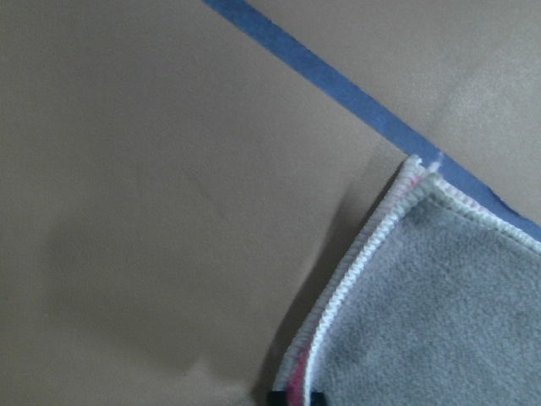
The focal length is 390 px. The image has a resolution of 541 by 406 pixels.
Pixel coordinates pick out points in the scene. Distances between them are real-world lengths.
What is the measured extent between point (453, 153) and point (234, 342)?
122 millimetres

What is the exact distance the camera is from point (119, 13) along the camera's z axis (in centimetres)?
14.8

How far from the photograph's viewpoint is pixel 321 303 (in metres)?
0.162

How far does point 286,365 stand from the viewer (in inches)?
6.33

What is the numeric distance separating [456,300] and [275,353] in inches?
3.13

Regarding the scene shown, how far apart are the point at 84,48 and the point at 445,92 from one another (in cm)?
14.6

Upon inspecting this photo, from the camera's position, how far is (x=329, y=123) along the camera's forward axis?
161 millimetres

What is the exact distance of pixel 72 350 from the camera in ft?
0.493

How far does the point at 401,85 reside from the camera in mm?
165

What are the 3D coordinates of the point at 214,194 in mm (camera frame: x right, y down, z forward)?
(-22, -4, 156)

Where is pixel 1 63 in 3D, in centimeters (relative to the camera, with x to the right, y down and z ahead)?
(-9.9, -5.2, 14.3)

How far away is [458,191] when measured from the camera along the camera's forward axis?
0.548 ft

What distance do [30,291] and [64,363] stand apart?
30 mm

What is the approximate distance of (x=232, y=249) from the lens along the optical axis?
0.516 feet

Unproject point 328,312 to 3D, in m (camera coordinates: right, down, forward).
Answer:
(0.023, 0.043, 0.160)

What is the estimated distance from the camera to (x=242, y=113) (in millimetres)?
156

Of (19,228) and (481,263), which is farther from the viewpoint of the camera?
(481,263)

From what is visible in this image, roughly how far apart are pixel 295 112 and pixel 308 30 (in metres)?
0.034

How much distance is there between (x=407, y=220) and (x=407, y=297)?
0.105ft
